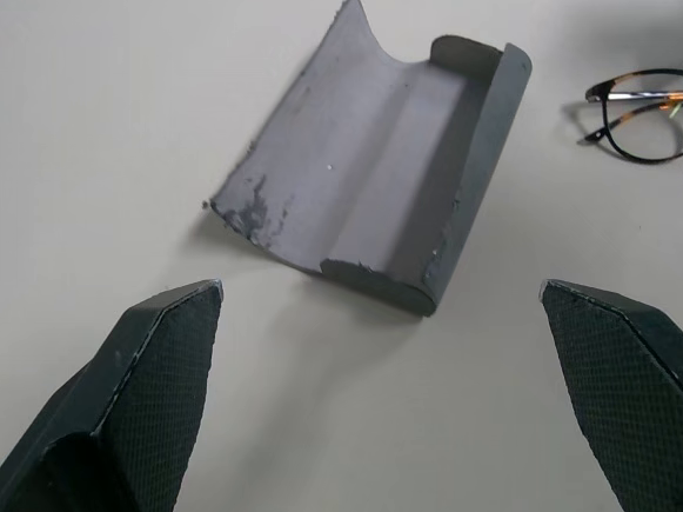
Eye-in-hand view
Tell me the distance from the viewpoint to point (194, 327). (Unit: millimetres) No need to be exact. In this image, the depth of point (194, 327) is roughly 84 millimetres.
How far is it from point (345, 264) over to point (162, 298) (millimetres)? No need to be exact. The distance from point (345, 264) to point (162, 298) is 127 millimetres.
Can you measure point (638, 484) to point (414, 61) (millimetres)? No need to be exact. The real-world distance between point (638, 484) and point (414, 61) is approximately 271 millimetres.
I need to know which of point (414, 61) and point (162, 298) is farther from the camera. Between point (414, 61) and point (162, 298), the object deeper in the scene is point (414, 61).
quick q: point (638, 484) farther from cam than point (376, 100)? No.
How far from the camera would you say point (345, 264) is (millimetres)? No need to be exact. From where the picture was taken, point (345, 264) is about 205 millimetres away.
